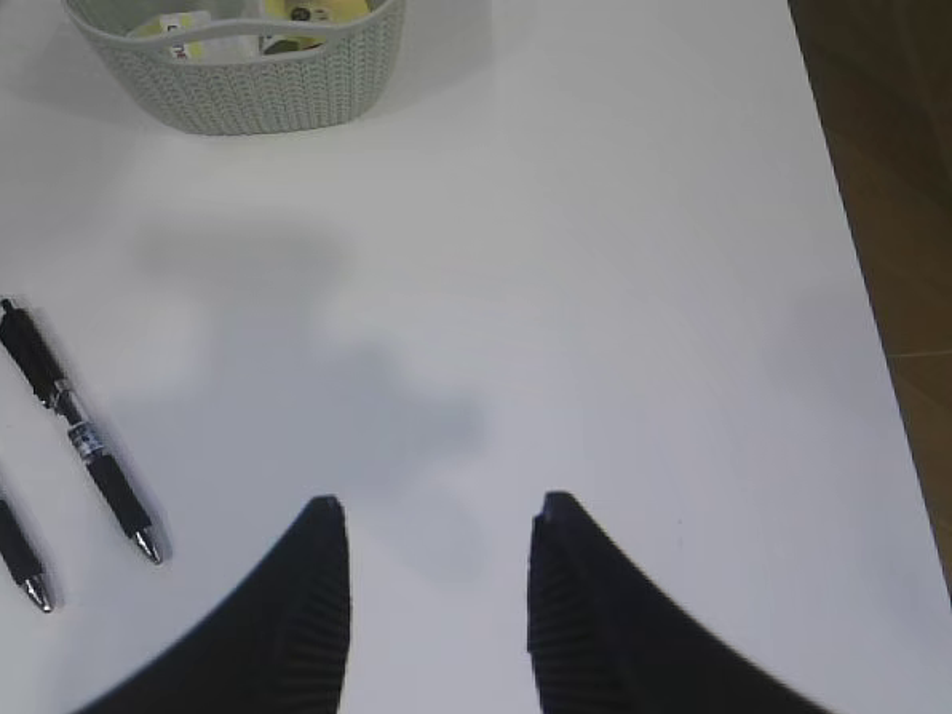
To put the basket at (321, 87) at the image centre by sliding the object itself, should it move left or right?
Answer: right
Gust hitting the basket at (321, 87) on its outward-facing side: would it move left or right in the photo?
Answer: right
